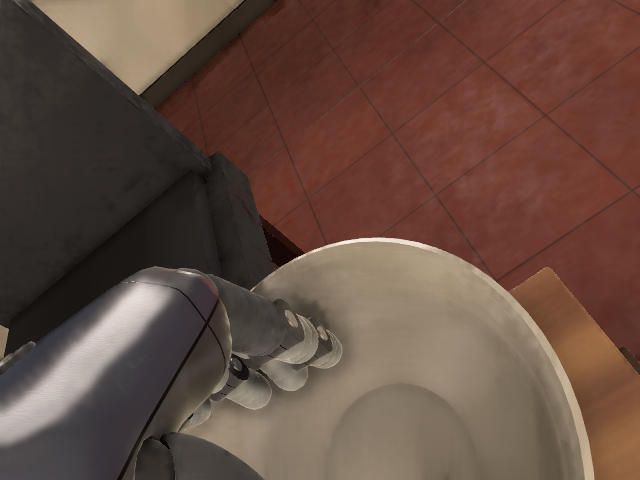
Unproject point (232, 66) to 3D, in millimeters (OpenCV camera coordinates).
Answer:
(-375, -744, 2467)

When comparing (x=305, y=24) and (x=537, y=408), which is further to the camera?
(x=305, y=24)

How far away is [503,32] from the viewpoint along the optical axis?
154.0 cm

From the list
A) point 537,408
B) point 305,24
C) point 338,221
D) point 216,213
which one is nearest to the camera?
point 537,408

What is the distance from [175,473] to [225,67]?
101.14 inches

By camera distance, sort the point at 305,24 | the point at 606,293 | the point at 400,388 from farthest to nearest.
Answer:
the point at 305,24 > the point at 606,293 > the point at 400,388

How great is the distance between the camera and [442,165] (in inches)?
55.53

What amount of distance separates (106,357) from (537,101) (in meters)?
1.396

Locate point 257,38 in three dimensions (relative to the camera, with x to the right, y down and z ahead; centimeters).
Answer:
(-26.8, -86.4, 246.8)

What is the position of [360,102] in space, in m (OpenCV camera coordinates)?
(0.124, -0.420, 1.760)

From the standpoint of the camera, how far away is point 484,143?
53.82 inches

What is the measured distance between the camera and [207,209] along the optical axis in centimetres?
90.5

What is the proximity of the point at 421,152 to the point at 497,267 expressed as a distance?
43.3 centimetres

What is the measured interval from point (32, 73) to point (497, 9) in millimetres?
1274

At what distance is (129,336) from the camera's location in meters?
0.106

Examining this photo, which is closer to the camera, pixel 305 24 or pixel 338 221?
pixel 338 221

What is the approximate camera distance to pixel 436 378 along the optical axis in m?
0.214

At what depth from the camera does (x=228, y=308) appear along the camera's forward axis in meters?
0.148

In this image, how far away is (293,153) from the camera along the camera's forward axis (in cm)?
182.9

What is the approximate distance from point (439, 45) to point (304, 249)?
72.0cm

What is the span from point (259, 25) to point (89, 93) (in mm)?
1846

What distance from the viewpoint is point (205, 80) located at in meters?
2.560

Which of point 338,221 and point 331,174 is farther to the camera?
point 331,174
